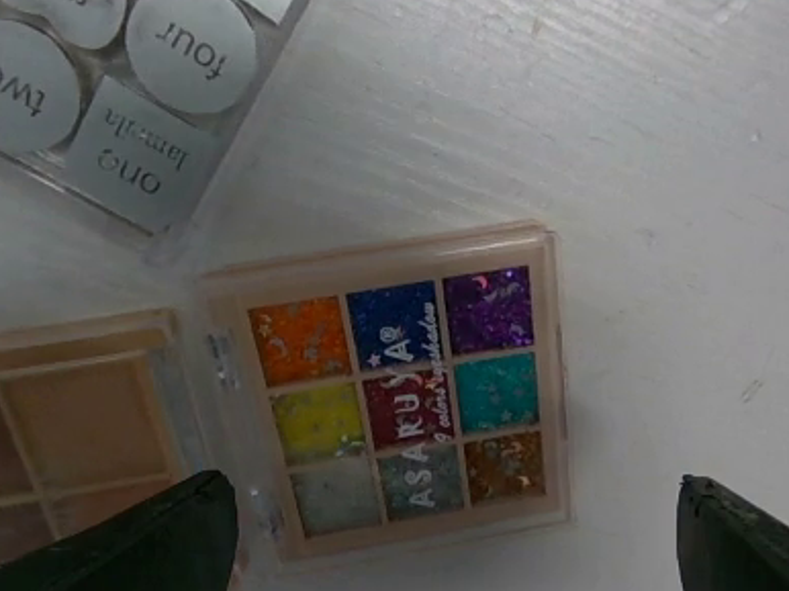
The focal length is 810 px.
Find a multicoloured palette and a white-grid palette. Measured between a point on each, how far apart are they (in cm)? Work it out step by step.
Multicoloured palette: pixel (401, 401), depth ≈ 16.8 cm
White-grid palette: pixel (88, 25), depth ≈ 12.4 cm
Difference in the image plane ≈ 7.4 cm
Depth difference = 16.8 - 12.4 = 4.4 cm
Straight-line distance = √(difference in the image plane² + depth difference²) = √(7.4² + 4.4²) = 8.6 cm
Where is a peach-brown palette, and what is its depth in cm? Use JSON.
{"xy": [17, 446], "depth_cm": 15.8}
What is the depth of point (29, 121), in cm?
12.9
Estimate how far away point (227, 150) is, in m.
0.146
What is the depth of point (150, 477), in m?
0.167
